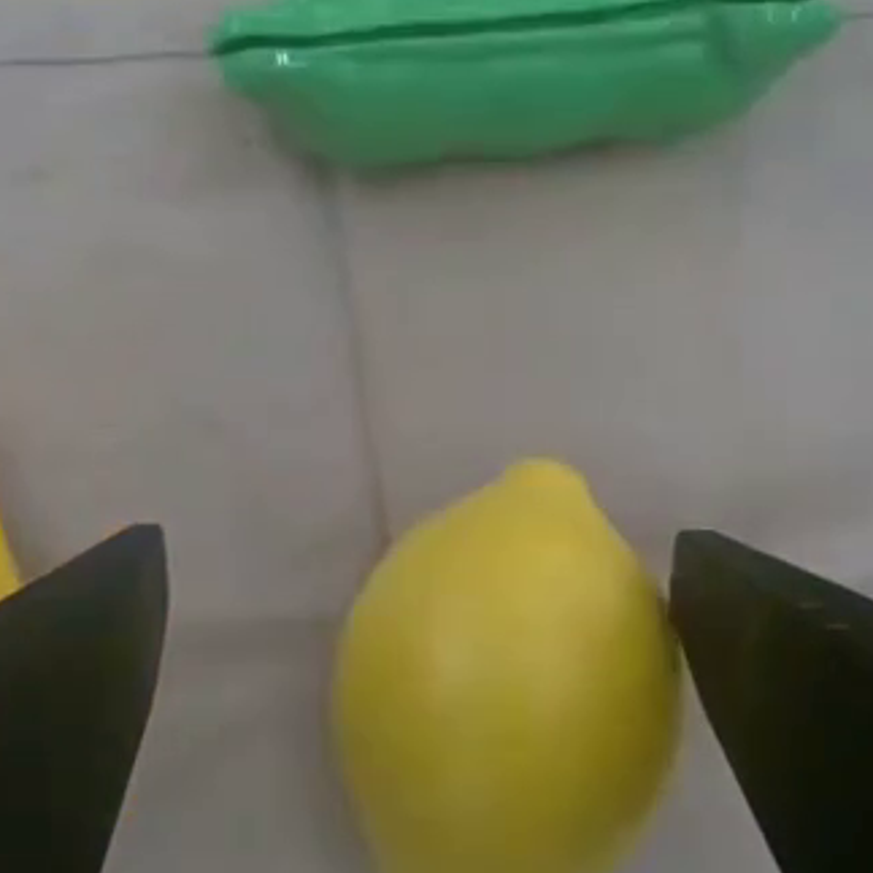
Q1. How far do I shift left or right to line up with the yellow toy lemon located at [506, 652] (centimetres)?
A1. right by 0.7 cm

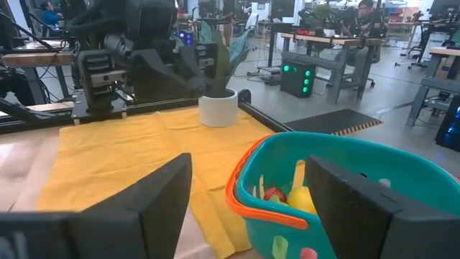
Q2. How far do I shift left or right to line up with the white pot located at [218, 108] (centimetres)?
A2. left by 3.6 cm

